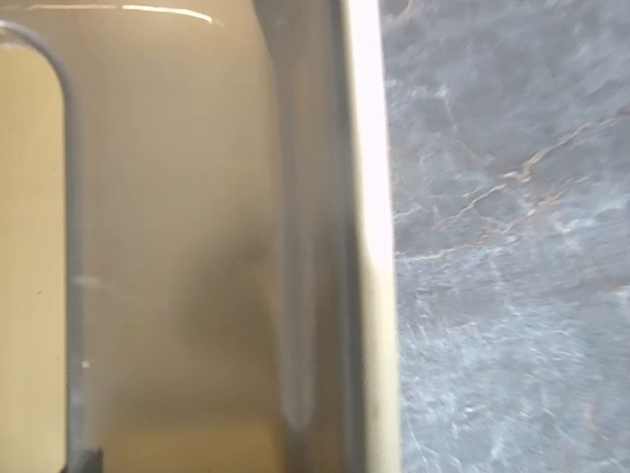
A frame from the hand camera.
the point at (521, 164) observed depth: 253 mm
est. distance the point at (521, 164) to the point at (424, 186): 49 mm
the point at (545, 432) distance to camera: 246 mm
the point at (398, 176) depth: 244 mm
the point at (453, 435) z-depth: 240 mm
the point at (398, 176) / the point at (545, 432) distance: 128 mm
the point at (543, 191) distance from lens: 254 mm
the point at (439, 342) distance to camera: 242 mm
